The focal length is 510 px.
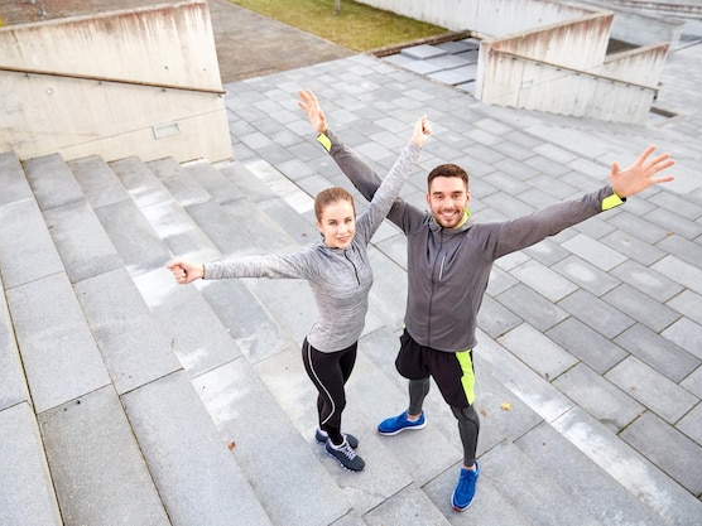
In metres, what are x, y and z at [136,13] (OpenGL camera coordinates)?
(-2.56, 2.99, -6.17)

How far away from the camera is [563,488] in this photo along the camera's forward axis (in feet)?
11.8

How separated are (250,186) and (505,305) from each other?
3.82 meters

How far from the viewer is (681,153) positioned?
999 centimetres

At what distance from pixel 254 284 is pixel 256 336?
2.78ft

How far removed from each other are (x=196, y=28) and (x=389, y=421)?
18.6 feet

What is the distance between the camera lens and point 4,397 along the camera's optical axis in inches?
116

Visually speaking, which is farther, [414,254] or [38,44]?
[38,44]

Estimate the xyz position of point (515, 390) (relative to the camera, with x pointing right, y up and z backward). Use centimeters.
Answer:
(139, -108, -434)

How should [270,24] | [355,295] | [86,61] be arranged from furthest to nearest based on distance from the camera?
[270,24], [86,61], [355,295]

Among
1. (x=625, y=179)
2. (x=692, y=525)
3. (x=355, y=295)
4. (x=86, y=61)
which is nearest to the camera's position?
(x=625, y=179)

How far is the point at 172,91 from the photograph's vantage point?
6.85 m

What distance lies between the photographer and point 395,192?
2.97 m

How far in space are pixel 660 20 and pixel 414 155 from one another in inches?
642

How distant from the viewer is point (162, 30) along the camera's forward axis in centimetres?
647

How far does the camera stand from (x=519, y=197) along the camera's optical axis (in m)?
7.13

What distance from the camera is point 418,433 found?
3.75 m

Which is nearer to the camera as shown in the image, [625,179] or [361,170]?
[625,179]

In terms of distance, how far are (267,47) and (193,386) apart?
38.5ft

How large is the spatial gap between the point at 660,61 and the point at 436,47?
5669 mm

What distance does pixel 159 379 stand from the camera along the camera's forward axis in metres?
3.41

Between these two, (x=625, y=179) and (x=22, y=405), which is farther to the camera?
(x=22, y=405)

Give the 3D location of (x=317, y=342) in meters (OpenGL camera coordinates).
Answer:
(-0.19, -0.45, -2.88)
